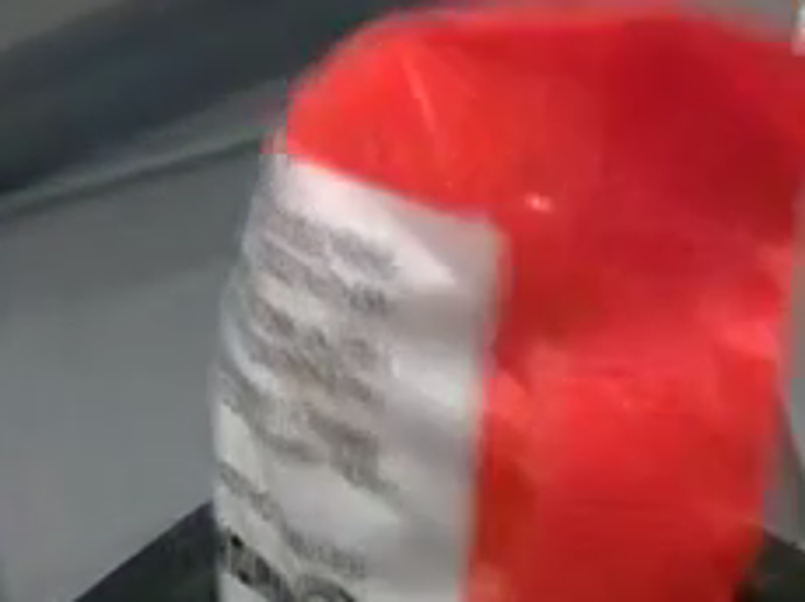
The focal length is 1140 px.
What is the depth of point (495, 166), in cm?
6.5
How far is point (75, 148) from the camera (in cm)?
23.2
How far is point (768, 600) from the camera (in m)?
0.078
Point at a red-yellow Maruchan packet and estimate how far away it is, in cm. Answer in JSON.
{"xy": [502, 348], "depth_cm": 6.6}
